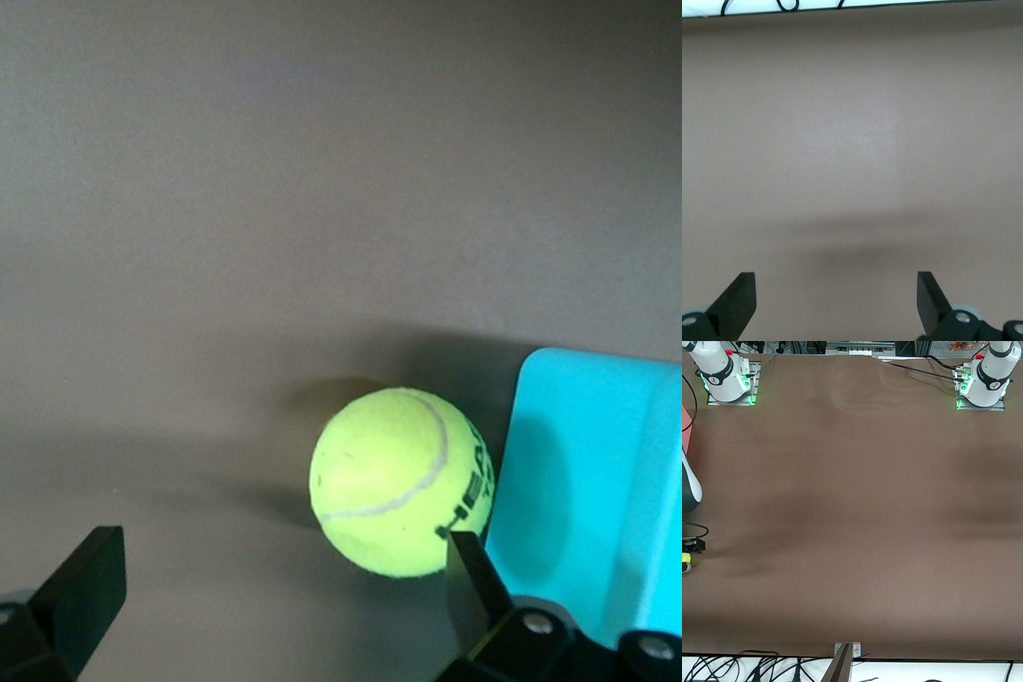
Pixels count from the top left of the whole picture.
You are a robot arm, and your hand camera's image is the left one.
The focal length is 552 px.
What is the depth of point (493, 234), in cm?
23.3
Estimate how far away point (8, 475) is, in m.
0.210
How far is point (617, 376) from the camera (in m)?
0.178
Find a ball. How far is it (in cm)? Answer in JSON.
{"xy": [397, 481], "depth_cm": 17.0}
